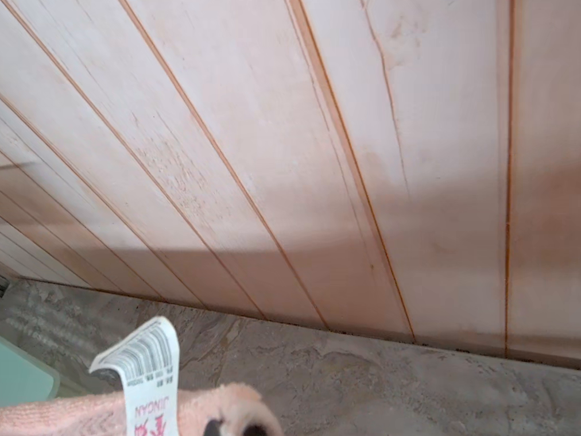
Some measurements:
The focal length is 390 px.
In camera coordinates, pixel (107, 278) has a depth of 47.2 cm.
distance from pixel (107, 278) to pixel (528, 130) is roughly 46.1 cm
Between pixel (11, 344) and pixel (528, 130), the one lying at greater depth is pixel (11, 344).
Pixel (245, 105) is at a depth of 19.3 cm.
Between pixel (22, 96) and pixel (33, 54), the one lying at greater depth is pixel (22, 96).
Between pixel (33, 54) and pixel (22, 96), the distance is 4.5 cm.
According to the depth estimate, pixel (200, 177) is 25.2 cm from the camera.
